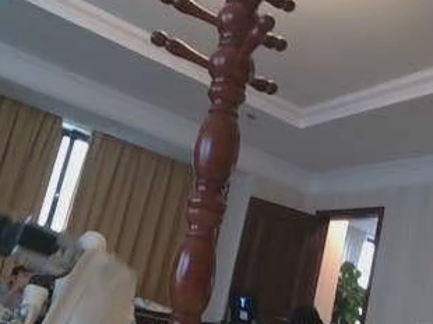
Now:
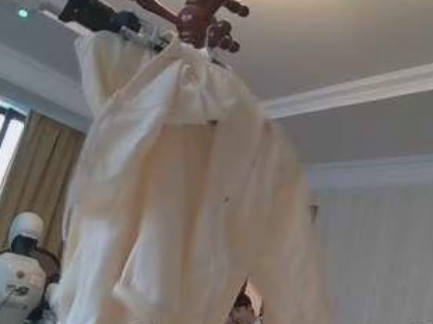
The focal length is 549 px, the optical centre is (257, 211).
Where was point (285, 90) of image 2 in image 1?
[343, 89]
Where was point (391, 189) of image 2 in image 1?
out of view
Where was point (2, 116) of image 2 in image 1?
[66, 138]
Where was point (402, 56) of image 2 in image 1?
out of view
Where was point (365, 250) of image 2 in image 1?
out of view
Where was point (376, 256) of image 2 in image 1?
out of view
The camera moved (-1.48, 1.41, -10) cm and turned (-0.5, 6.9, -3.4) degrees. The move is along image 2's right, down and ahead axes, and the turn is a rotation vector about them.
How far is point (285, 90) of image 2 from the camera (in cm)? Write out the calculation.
Match in image 1: (343, 89)
Lens distortion: small
Without the rotation = (343, 89) rotated by (0.5, -6.9, 3.4) degrees = (283, 89)
Parallax in x = 283 - 285 = -2 px, too small to triangulate
Depth: about 390.7 cm
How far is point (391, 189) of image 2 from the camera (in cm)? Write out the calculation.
Match in image 1: out of view, so can't triangulate
Depth: about 431.6 cm
